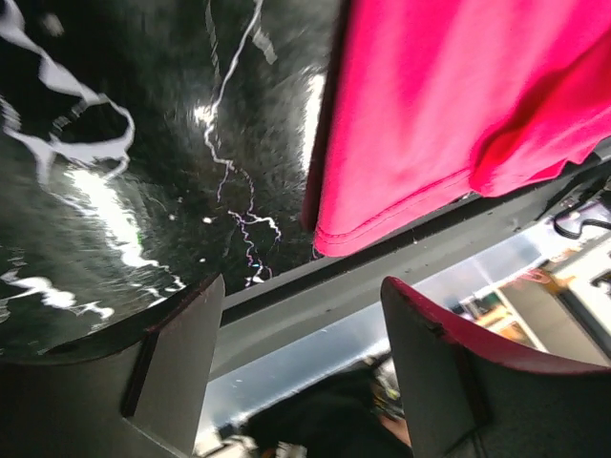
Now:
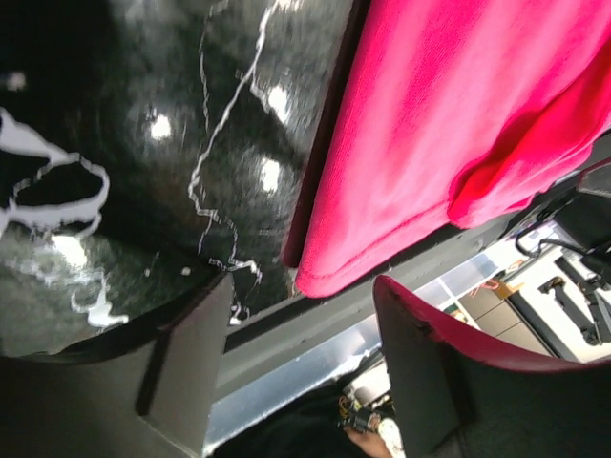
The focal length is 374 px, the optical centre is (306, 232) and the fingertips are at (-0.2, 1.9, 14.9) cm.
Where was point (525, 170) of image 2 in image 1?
[547, 133]
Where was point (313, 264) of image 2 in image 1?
[326, 223]
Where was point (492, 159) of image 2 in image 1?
[515, 124]
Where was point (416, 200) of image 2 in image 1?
[434, 165]
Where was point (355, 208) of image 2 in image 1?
[365, 167]
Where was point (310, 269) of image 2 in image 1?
[324, 228]
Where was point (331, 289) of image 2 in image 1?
[347, 250]
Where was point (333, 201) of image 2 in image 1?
[341, 158]
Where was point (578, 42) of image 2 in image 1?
out of view
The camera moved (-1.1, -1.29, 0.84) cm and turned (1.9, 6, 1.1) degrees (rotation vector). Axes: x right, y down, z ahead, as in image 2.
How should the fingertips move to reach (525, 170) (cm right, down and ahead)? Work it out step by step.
Same point in image 1: (547, 133)
Lens distortion: small
Corrected for the turn = (547, 133) rotated by (-1.9, -6, -1.1) degrees = (492, 148)
Parallax in x = 492 − 525 = -33 px
Pixels from centre = 492 − 306 = 186 px
Depth = (focal length × move right − pixels from centre × move ahead) / parallax = (374 × (-1.1) − 186 × 0.84) / (-33) = (-411.4 − 156.24) / (-33) = -567.64 / (-33) = 17.2 cm
Right of the camera = (x − centre x) × depth / focal length = (525 − 306) × 17.2 / 374 = 10.1 cm
Down from the camera = (y − centre y) × depth / focal length = (170 − 232) × 17.2 / 374 = -2.9 cm
Offset = (right, down, depth) − fingertips = (10.1, -2.9, 17.2) − (-0.2, 1.9, 14.9) = (10.3, -4.8, 2.3) cm
Between the fingers? no
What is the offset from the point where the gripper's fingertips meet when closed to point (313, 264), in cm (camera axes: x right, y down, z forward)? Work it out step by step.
Same point in image 1: (326, 223)
Lens distortion: small
Corrected for the turn = (326, 223) rotated by (-1.9, -6, -1.1) degrees = (287, 235)
Parallax in y = 235 − 264 = -29 px
Pixels from centre = 235 − 232 = 3 px
Depth = (focal length × move down − pixels from centre × move ahead) / parallax = (374 × (-1.29) − 3 × 0.84) / (-29) = (-482.46 − 2.52) / (-29) = -484.98 / (-29) = 16.7 cm
Right of the camera = (x − centre x) × depth / focal length = (313 − 306) × 16.7 / 374 = 0.3 cm
Down from the camera = (y − centre y) × depth / focal length = (264 − 232) × 16.7 / 374 = 1.4 cm
Offset = (right, down, depth) − fingertips = (0.3, 1.4, 16.7) − (-0.2, 1.9, 14.9) = (0.5, -0.5, 1.8) cm
Between the fingers? no
